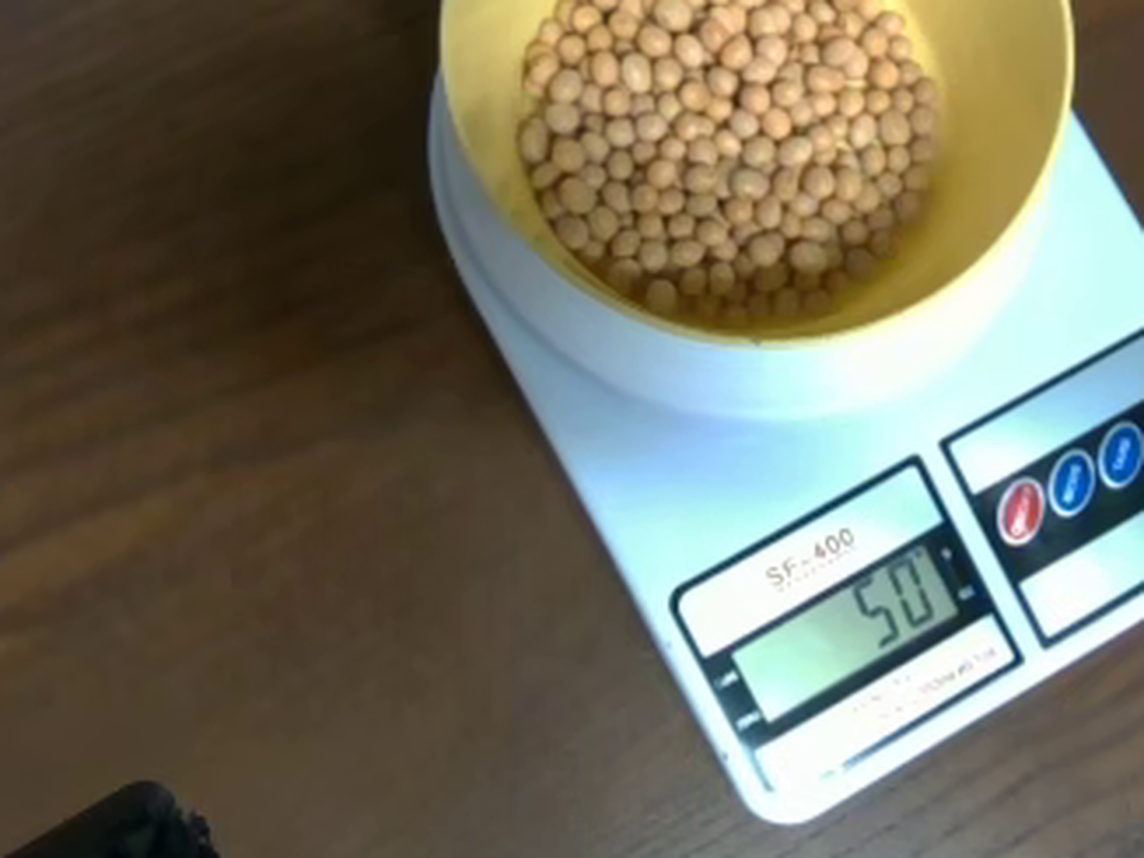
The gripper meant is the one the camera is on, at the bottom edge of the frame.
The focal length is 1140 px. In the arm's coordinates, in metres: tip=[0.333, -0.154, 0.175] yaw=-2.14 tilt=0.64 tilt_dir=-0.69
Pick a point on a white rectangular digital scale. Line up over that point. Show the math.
White rectangular digital scale: at (715, 527)
Spot straight below the gripper: (616, 723)
Offset right in the image ~ 0.021 m
Offset up in the image ~ 0.045 m
Image right, in the arm's axes = (cos(yaw), sin(yaw)) = (cos(-2.14), sin(-2.14)) = (-0.539, -0.842)
Image up, in the arm's axes = (-sin(yaw), cos(yaw)) = (0.842, -0.539)
Move = offset right * image right + offset up * image up = 0.021 * (-0.539, -0.842) + 0.045 * (0.842, -0.539) = (0.027, -0.042) m
Target = tip + move = (0.333, -0.154) + (0.027, -0.042) = (0.360, -0.196) m
Distance to move = sqrt(0.027**2 + (-0.042)**2) = 0.050 m
Lined up already (within 0.02 m)? 0.050 >= 0.02, so no
